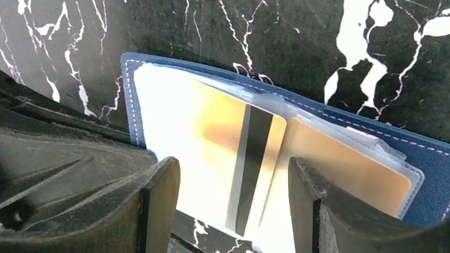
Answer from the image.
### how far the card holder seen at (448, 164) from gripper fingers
About 8.4 centimetres.

